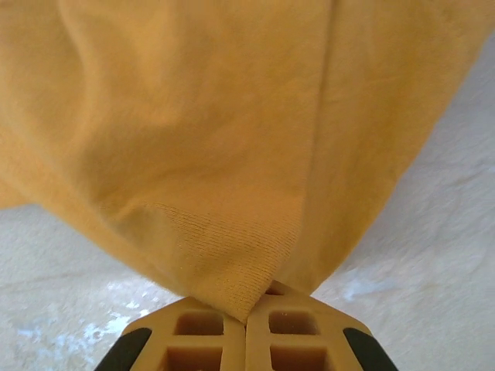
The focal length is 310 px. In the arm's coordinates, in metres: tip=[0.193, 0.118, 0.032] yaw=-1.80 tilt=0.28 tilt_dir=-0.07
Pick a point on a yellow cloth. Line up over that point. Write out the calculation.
Yellow cloth: pixel (224, 142)
Where the gripper would land: (250, 262)
Gap right in the image ≈ -0.008 m
Gap up in the image ≈ 0.045 m
Image right, in the arm's axes = (cos(yaw), sin(yaw)) = (cos(-1.80), sin(-1.80)) = (-0.227, -0.974)
Image up, in the arm's axes = (-sin(yaw), cos(yaw)) = (0.974, -0.227)
Move = gap right · image right + gap up · image up = -0.008 · (-0.227, -0.974) + 0.045 · (0.974, -0.227) = (0.046, -0.002) m
Target = tip + move = (0.193, 0.118) + (0.046, -0.002) = (0.239, 0.116) m
Length of the move = √(0.046² + (-0.002)²) = 0.046 m
Lined up already (within 0.02 m)? 0.046 ≥ 0.02, so no
